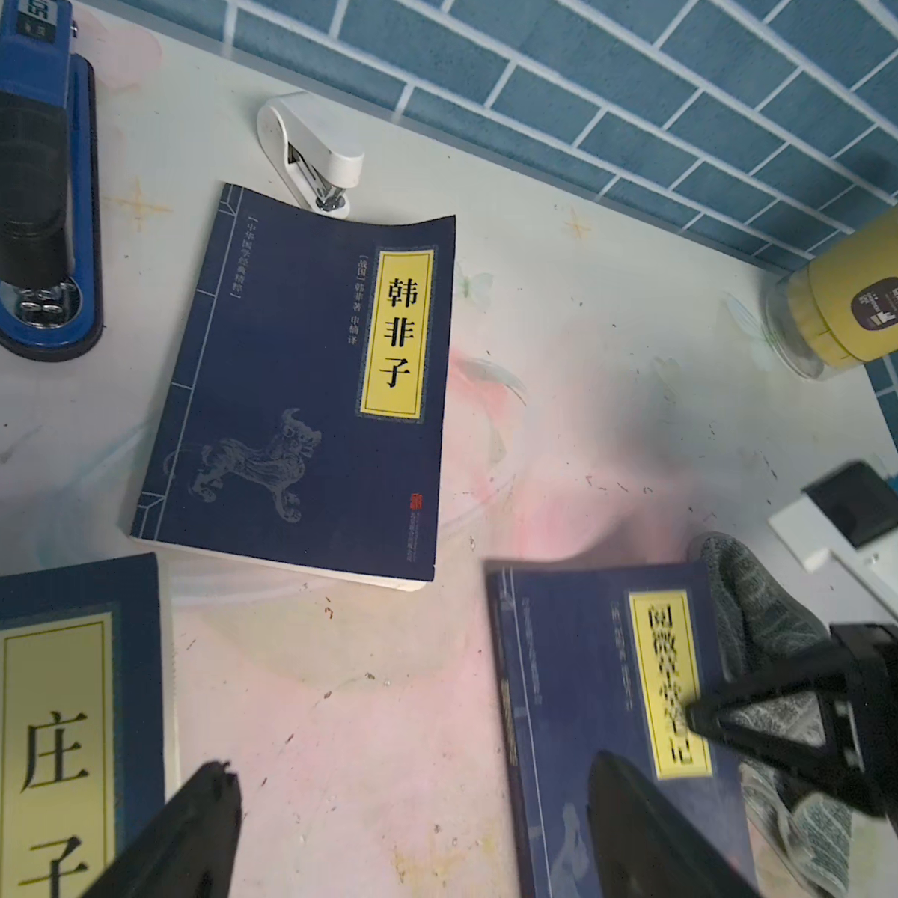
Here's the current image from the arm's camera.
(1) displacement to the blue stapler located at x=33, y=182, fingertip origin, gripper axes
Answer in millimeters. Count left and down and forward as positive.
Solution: +130, -95, +134
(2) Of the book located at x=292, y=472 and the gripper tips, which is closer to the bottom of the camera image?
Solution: The gripper tips
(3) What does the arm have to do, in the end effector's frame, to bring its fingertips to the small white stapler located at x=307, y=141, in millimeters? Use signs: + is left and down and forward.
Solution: +56, -117, +250
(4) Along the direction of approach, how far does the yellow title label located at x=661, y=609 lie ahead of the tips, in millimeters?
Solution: 159
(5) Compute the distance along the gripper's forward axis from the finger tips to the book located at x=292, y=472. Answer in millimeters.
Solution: 147
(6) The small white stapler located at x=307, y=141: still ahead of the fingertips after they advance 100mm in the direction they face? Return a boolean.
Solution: True
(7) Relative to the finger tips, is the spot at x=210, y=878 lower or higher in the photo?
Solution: Lower
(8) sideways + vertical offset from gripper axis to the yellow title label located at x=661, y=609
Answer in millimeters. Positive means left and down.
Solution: -139, +101
